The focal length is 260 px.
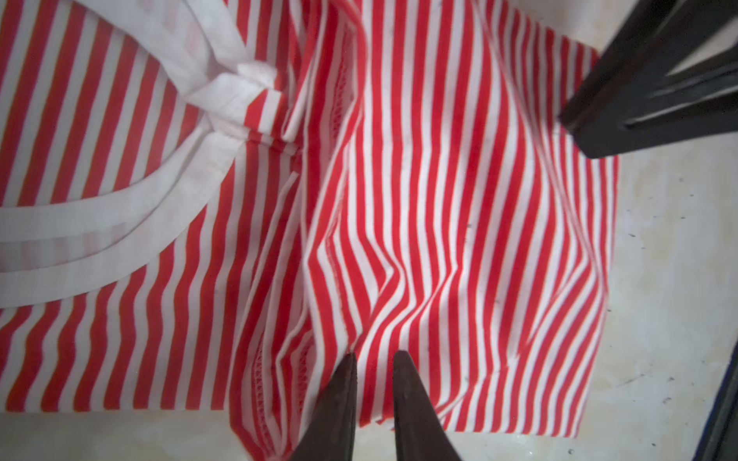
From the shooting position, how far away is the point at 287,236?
0.360 feet

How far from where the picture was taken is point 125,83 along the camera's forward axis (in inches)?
4.01

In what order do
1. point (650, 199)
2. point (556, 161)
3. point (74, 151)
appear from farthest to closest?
point (650, 199), point (556, 161), point (74, 151)

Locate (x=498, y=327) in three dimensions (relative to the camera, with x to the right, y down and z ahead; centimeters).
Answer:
(6.5, 4.5, 13.1)

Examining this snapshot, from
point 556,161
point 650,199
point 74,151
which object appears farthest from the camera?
point 650,199

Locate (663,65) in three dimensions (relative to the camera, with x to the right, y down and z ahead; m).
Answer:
(0.100, -0.052, 0.086)

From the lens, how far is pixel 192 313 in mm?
113

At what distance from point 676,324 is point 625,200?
101 millimetres

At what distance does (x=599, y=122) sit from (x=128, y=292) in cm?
19.9

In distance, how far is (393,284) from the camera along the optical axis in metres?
0.116

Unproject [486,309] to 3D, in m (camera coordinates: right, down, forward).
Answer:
(0.058, 0.037, 0.131)

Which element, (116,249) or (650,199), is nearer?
(116,249)

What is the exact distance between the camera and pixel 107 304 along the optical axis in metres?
0.105

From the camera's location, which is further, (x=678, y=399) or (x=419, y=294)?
(x=678, y=399)

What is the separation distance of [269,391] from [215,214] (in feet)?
0.230

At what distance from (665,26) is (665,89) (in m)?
0.025

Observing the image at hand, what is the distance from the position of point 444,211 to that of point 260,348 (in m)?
0.096

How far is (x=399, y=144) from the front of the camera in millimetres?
110

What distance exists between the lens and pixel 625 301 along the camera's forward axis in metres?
0.181

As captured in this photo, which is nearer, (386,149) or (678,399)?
(386,149)

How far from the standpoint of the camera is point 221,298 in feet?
0.376

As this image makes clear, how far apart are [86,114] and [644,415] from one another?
0.359 metres

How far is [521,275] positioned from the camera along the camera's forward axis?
0.415 ft
